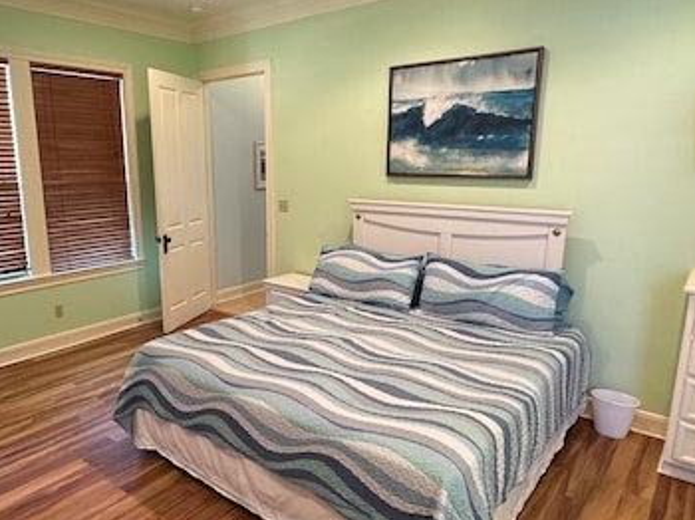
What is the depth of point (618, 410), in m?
2.782
